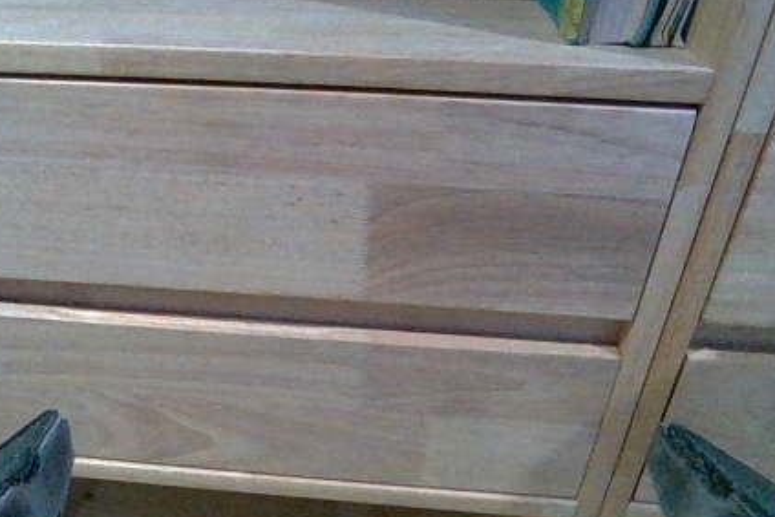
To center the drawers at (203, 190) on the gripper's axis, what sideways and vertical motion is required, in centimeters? left 6.0 / down 9.1
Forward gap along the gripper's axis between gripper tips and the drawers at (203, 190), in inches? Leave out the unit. 12.4
